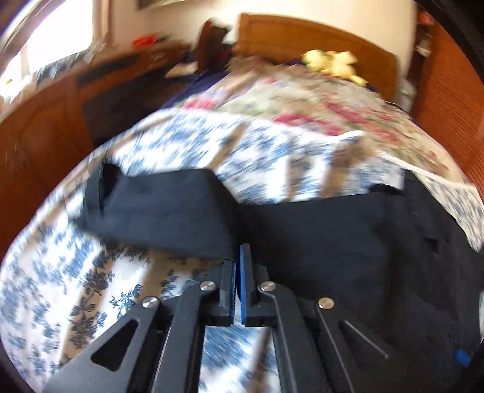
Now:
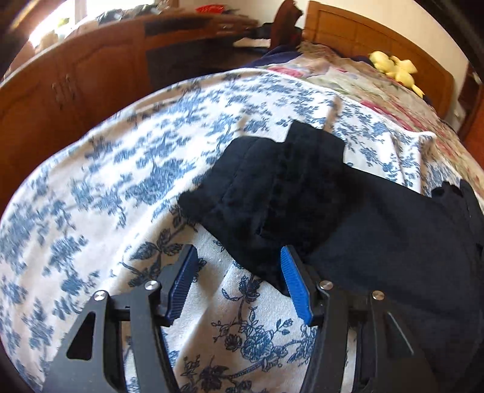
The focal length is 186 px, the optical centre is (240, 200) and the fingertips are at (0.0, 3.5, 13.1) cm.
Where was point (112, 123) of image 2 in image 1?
[50, 206]
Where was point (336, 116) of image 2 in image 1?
[226, 155]
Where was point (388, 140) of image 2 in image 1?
[282, 166]
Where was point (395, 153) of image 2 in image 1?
[287, 181]
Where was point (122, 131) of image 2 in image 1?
[57, 212]
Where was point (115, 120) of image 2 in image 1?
[52, 201]
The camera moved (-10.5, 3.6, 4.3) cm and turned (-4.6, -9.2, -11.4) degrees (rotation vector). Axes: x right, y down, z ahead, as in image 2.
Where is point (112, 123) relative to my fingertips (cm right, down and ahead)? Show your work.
Match in image 1: (50, 206)
Lens distortion: too large to triangulate
Depth by eye ≈ 18.1 cm
Right of the camera ≈ -16.3 cm
Down from the camera ≈ -9.9 cm
From the fingertips = (right, down, depth) - fingertips = (-16.3, -9.9, 18.1) - (0.0, 3.5, 13.1) = (-16.3, -13.4, 5.0) cm
Between the fingers? no
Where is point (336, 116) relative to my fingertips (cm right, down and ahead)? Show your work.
Match in image 1: (226, 155)
Lens distortion: too large to triangulate
Depth by eye ≈ 22.4 cm
Right of the camera ≈ 13.9 cm
Down from the camera ≈ -12.2 cm
From the fingertips = (right, down, depth) - fingertips = (13.9, -12.2, 22.4) - (0.0, 3.5, 13.1) = (13.9, -15.7, 9.3) cm
Between the fingers? no
